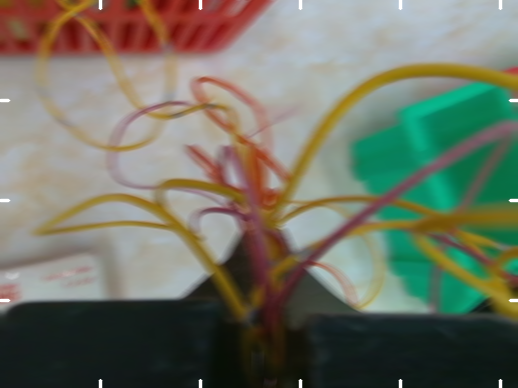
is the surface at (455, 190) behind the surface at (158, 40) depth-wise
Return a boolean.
true
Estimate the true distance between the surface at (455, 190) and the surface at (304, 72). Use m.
0.190
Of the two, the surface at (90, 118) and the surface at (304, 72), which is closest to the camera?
surface at (90, 118)
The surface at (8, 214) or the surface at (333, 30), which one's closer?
surface at (8, 214)
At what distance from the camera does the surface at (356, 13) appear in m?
0.350
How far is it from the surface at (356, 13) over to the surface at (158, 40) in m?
0.209
